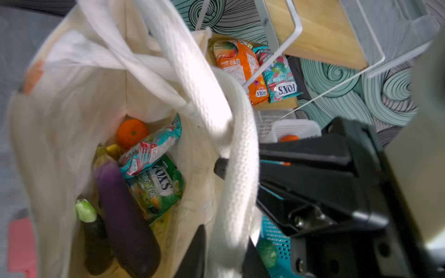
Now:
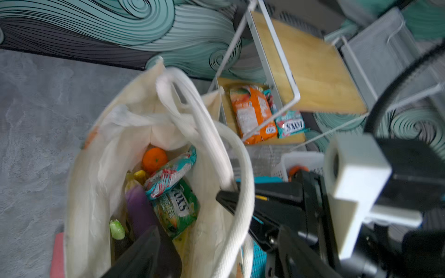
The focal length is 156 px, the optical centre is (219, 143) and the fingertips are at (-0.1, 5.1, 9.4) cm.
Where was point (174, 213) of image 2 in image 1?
[156, 192]
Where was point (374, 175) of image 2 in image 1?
out of view
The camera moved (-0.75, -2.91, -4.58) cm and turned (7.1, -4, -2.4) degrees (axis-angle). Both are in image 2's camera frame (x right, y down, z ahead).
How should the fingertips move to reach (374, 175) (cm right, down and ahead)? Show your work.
Match in image 1: out of view, so can't triangulate
Depth by eye ≈ 8.1 cm
Right of the camera = (x - centre x) × depth / focal length = (374 - 219) × 8.1 / 156 = 8.0 cm
Down from the camera = (y - centre y) × depth / focal length = (175 - 143) × 8.1 / 156 = 1.7 cm
Offset = (right, down, depth) - fingertips = (8.0, 1.7, 8.1) - (-0.1, 5.1, 9.4) = (8.1, -3.4, -1.3) cm
Would the fingertips close on that exact spot? no
